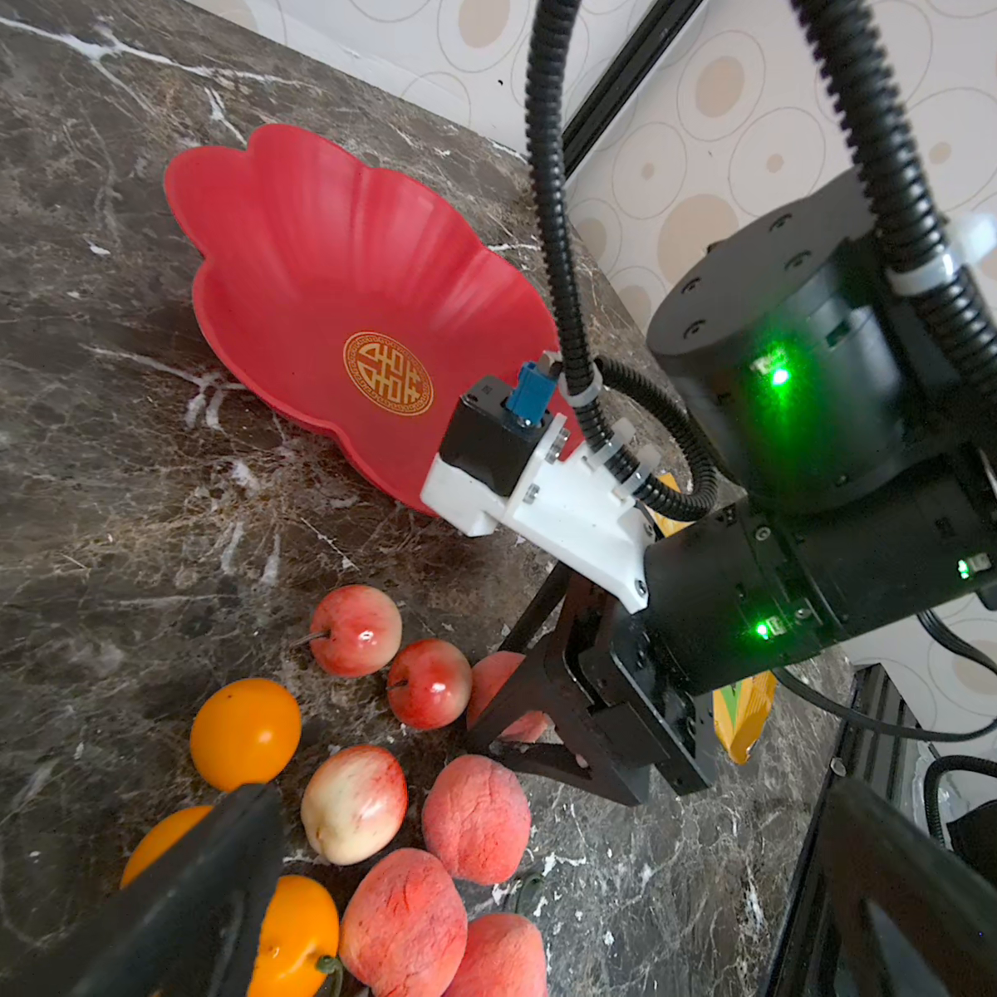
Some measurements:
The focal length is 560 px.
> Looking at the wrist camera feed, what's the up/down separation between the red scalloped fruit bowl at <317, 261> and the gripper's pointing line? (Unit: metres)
up by 0.054 m
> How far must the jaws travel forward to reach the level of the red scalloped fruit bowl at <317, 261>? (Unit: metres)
0.305 m
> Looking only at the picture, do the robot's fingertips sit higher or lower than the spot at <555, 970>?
higher
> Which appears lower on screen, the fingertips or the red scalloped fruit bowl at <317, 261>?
the fingertips
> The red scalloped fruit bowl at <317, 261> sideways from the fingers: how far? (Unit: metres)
left by 0.141 m
